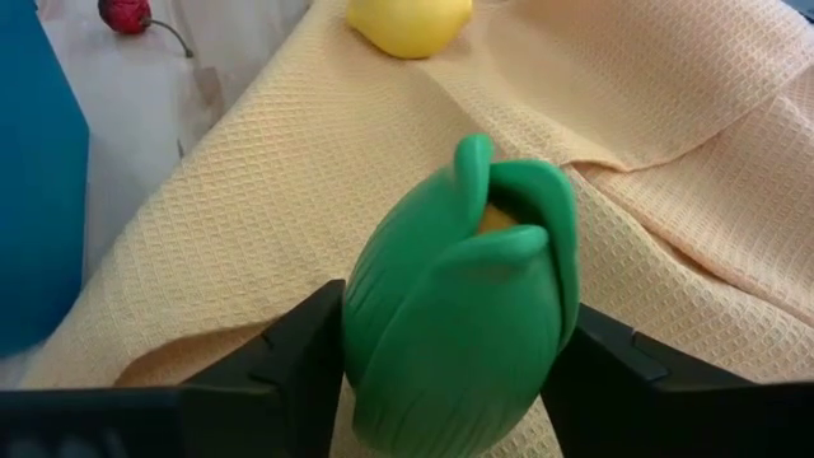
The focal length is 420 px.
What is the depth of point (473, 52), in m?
0.22
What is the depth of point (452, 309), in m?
0.07
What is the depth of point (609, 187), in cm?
16.9
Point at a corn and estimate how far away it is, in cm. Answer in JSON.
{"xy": [461, 303], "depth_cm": 6.6}
